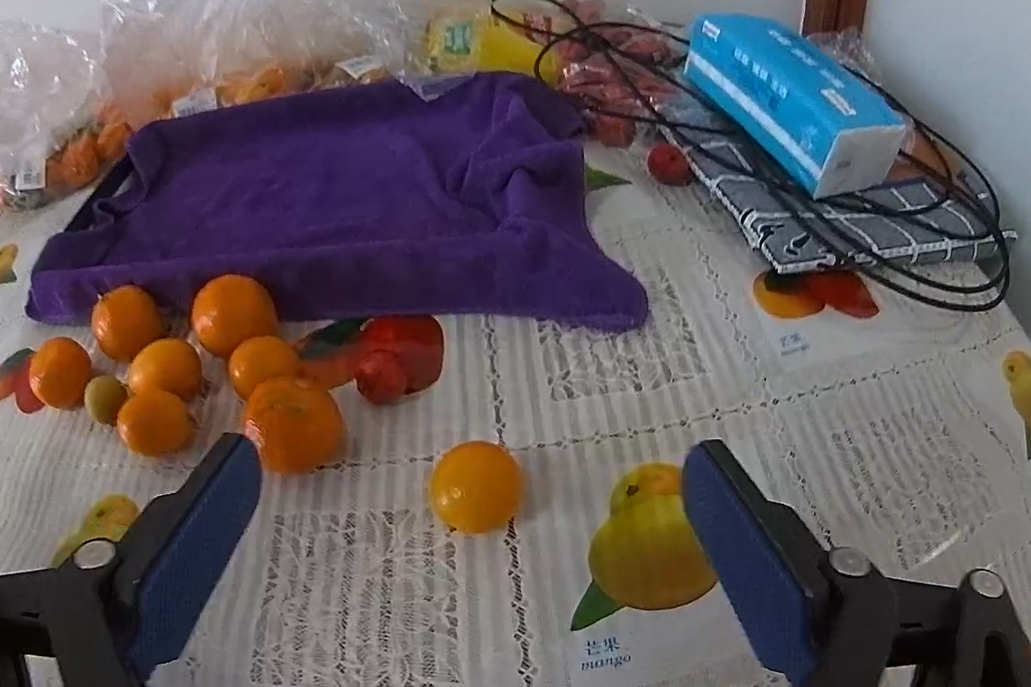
What's the distance to the lone orange at <477, 485> from the camera position? Use mm. Just the number. 188
Teleop here, how wide is the lone orange at <477, 485> so I can set the jaws? Use mm. Just the number. 35
What's the camera's distance to the table at <864, 425>? Use mm. Just the number. 203
